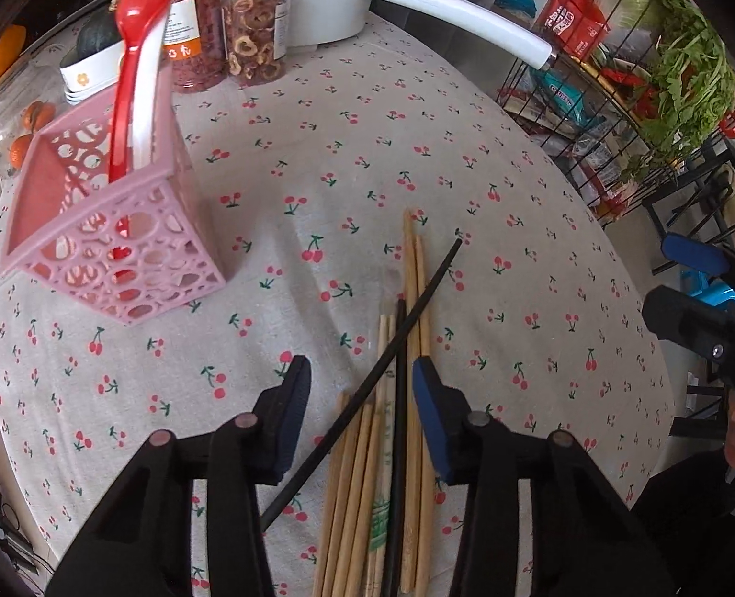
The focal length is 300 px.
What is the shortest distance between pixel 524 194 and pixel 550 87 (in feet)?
0.850

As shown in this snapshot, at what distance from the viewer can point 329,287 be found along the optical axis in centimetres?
15.9

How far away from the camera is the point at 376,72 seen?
0.240 m

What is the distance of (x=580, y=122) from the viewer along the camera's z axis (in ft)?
0.898

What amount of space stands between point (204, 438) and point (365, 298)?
0.110 metres

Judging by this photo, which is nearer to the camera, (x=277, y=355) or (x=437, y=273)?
(x=277, y=355)

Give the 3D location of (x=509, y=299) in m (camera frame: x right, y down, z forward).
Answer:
(0.094, 0.001, 0.180)

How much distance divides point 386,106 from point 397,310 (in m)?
0.186

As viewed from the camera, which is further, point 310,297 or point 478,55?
point 478,55

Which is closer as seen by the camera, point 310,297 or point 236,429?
point 236,429

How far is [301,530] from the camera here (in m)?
0.114

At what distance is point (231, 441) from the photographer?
0.217ft

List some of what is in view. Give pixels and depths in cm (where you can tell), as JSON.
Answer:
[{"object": "pink perforated holder", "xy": [115, 257], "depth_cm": 7.8}, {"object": "red spoon", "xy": [130, 84]}]

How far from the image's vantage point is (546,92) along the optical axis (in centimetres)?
30.1

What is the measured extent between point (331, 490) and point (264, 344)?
3.23 inches

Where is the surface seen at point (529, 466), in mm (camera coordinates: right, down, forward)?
(46, 48, 65)

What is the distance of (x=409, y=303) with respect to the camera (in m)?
0.162

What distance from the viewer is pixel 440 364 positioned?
0.514ft
